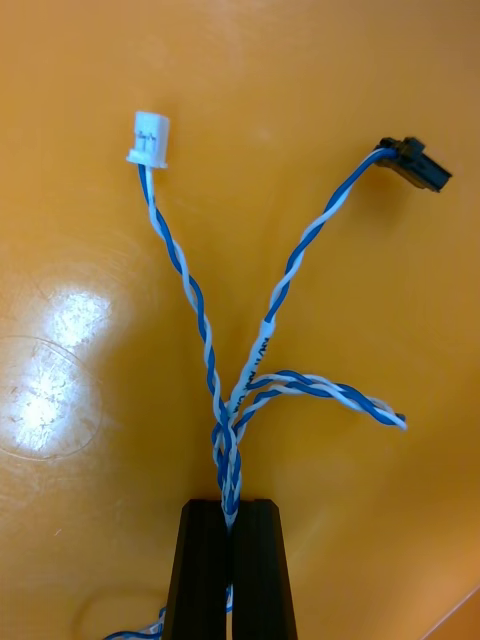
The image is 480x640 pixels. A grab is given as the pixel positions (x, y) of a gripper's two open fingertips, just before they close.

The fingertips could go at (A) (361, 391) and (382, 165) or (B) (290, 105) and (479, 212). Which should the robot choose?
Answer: B

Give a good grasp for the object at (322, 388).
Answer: [[359, 451], [386, 62]]

